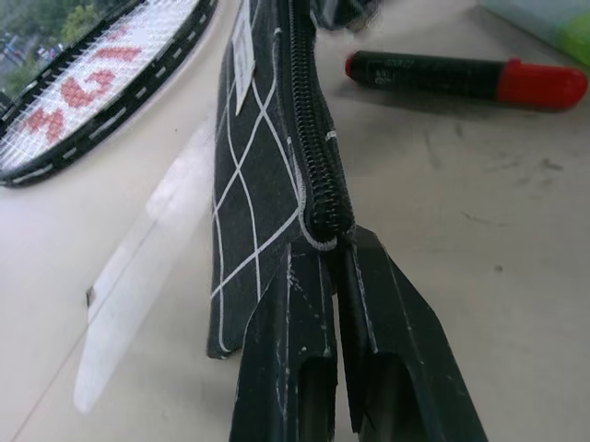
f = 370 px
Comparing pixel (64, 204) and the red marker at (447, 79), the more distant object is pixel (64, 204).
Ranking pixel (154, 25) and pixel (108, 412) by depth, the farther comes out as pixel (154, 25).
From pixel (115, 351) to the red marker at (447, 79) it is 8.8 inches.
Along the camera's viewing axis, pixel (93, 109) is 13.3 inches out.
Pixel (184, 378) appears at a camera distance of 6.3 inches.
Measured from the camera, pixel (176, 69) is 13.8 inches away.
